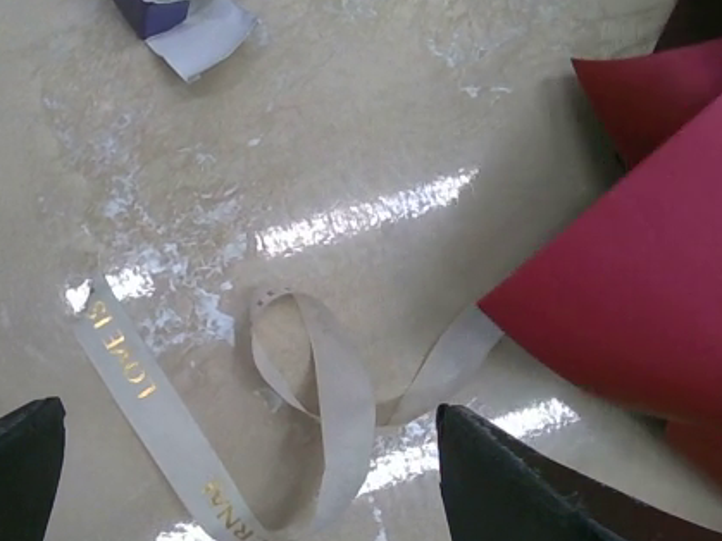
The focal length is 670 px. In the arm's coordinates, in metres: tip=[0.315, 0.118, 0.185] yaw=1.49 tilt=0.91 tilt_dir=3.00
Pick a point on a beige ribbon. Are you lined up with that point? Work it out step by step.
Beige ribbon: pixel (348, 417)
Where the gripper would land if lowered straight down: (232, 381)
Gap right in the picture ≈ 0.051 m
Gap up in the picture ≈ -0.015 m
Picture right, in the arm's axes = (cos(yaw), sin(yaw)) = (cos(1.49), sin(1.49)) = (0.081, 0.997)
Picture up, in the arm's axes = (-sin(yaw), cos(yaw)) = (-0.997, 0.081)
Move = gap right × picture right + gap up × picture up = 0.051 × (0.081, 0.997) + (-0.015) × (-0.997, 0.081) = (0.019, 0.050) m
Goal = tip + move = (0.315, 0.118) + (0.019, 0.050) = (0.334, 0.168) m
Length of the move = √(0.019² + 0.050²) = 0.053 m
Lined up (within 0.02 m)? 0.053 ≥ 0.02, so no
